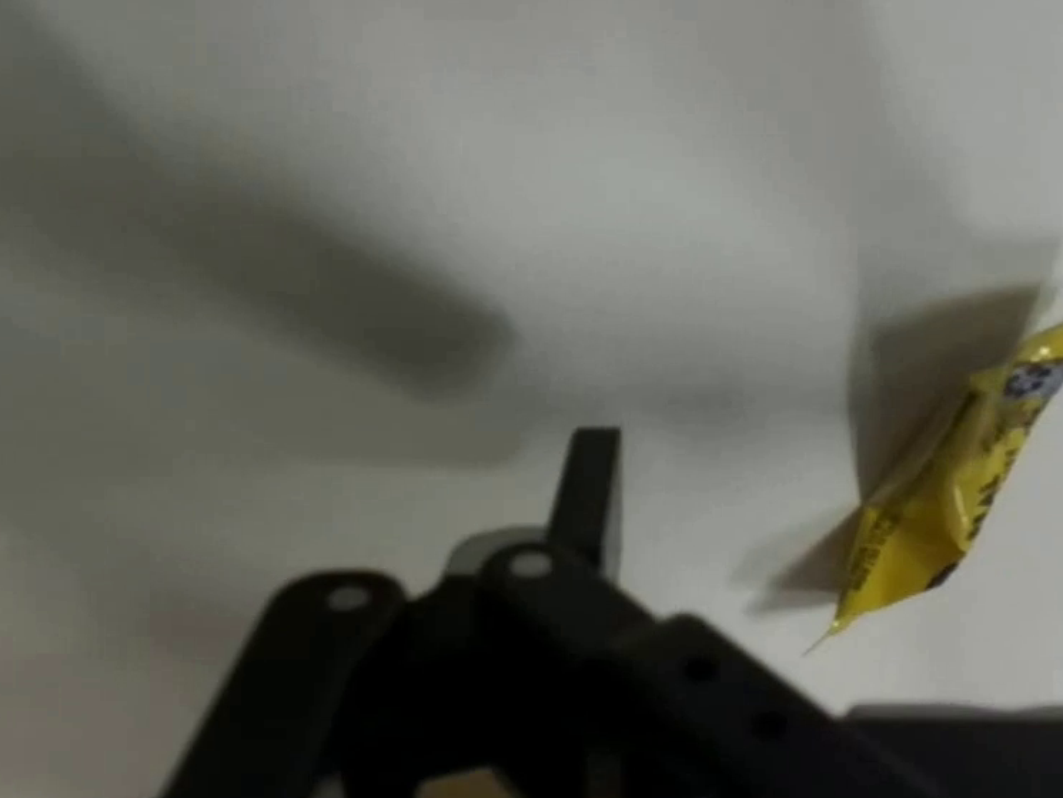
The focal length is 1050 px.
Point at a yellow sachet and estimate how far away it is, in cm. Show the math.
Position in the image: (960, 481)
Edges: (922, 432), (996, 495)
Size in pixels = sqrt((996 - 922)^2 + (495 - 432)^2) = 97 px
Physical size ≈ 1.8 cm
Distance from the camera = focal length * physical size / size in pixels = 1050 * 1.8 / 97 = 19.5 cm
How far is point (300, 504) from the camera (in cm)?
17.9
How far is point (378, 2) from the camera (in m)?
0.12
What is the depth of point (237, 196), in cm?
13.1
